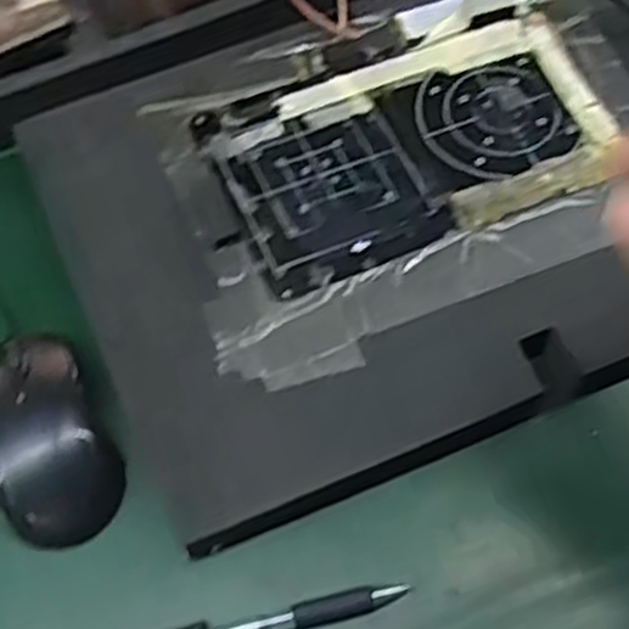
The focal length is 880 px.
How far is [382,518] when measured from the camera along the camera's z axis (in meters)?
0.417

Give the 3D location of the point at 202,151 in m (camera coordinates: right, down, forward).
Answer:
(-0.060, -0.085, 0.484)

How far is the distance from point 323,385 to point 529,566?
128 millimetres

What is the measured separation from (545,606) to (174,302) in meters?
0.227

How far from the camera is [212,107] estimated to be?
50.0 cm

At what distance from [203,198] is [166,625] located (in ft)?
0.714

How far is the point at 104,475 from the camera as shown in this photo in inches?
16.12

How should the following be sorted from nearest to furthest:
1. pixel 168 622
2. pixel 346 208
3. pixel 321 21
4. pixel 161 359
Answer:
pixel 168 622, pixel 161 359, pixel 346 208, pixel 321 21

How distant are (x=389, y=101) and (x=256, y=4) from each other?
3.98 inches

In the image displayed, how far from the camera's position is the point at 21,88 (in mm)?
506

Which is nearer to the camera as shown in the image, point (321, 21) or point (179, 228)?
point (179, 228)

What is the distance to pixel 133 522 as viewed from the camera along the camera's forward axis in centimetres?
41.8

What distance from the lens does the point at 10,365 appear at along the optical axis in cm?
42.0

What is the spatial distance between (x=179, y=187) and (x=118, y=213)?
3.5cm

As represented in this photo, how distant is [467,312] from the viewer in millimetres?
435

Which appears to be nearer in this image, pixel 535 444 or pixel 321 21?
pixel 535 444

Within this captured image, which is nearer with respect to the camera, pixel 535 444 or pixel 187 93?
pixel 535 444

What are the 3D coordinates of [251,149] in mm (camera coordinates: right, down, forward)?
(-34, -87, 487)

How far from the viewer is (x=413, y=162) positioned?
1.589 feet

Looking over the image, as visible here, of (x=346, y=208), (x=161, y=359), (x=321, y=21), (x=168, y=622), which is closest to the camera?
(x=168, y=622)

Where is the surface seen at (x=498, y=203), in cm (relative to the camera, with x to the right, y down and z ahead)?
(9.4, -5.5, 47.1)

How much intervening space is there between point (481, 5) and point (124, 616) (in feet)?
1.269

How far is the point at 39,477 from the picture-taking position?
15.46 inches
